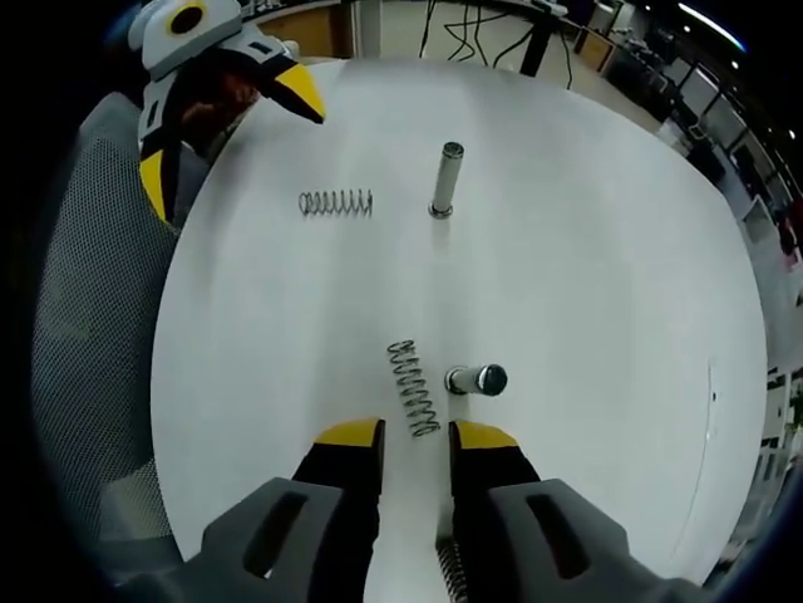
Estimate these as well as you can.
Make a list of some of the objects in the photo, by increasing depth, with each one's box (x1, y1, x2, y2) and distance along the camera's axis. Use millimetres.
- silver metal pin: [445, 364, 508, 397]; 89 mm
- metal spring: [388, 340, 440, 437]; 142 mm
- silver metal pin: [429, 142, 464, 219]; 166 mm
- metal spring: [299, 188, 373, 216]; 177 mm

